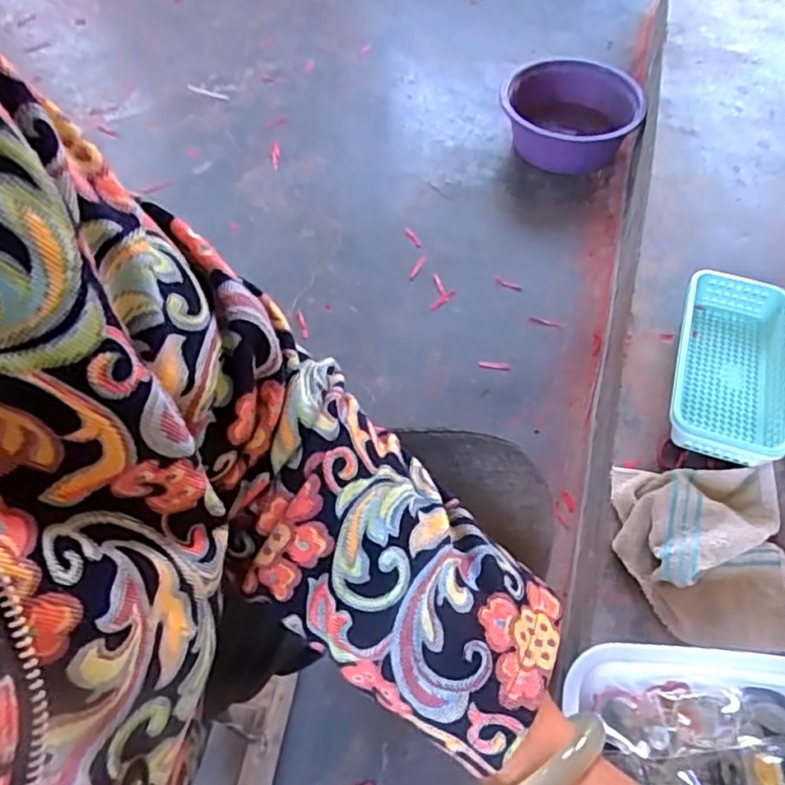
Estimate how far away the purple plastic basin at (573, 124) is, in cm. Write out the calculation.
Edges: (502, 106), (646, 106)
Physical size ≈ 28.5 cm
Apparent size = 646 − 502 = 144 px
Focal length ≈ 620 px
Depth = focal length × physical size / apparent size = 620 × 28.5 / 144 = 122.7 cm
